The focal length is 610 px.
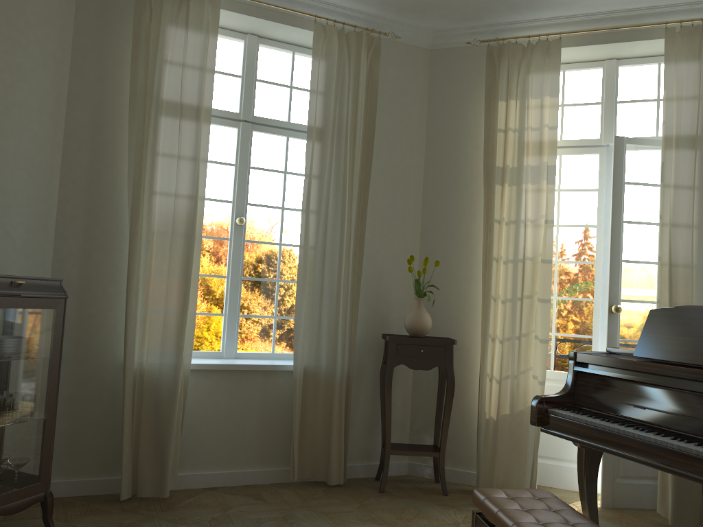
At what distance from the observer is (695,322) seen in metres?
2.87

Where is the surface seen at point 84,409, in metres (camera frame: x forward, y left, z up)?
(3.96, 1.74, -0.95)

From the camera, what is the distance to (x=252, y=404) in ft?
14.4

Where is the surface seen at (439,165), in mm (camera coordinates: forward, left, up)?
(4983, -716, 806)

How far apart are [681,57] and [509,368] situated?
8.12 feet

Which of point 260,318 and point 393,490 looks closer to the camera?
point 393,490

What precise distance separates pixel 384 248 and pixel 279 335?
108cm

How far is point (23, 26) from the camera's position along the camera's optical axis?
3660mm

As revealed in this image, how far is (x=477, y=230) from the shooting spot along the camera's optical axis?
483 centimetres

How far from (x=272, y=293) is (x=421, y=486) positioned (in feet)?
6.10

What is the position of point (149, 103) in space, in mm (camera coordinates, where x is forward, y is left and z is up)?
(4013, 1333, 1057)

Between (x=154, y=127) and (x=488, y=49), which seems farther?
(x=488, y=49)

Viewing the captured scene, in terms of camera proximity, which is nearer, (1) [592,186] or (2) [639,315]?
(2) [639,315]

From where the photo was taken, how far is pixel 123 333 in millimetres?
4065

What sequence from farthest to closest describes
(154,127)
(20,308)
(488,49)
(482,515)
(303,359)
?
(488,49) > (303,359) > (154,127) > (20,308) > (482,515)

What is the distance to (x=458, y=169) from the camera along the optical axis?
16.1ft

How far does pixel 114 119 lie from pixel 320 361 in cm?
220

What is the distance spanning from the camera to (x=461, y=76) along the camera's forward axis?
196 inches

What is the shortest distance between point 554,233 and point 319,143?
202 cm

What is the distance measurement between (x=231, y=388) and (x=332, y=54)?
8.39 feet

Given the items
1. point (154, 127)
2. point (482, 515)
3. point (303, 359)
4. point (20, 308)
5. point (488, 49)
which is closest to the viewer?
point (482, 515)

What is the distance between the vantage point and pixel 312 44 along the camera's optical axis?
4924mm

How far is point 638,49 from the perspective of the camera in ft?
15.2
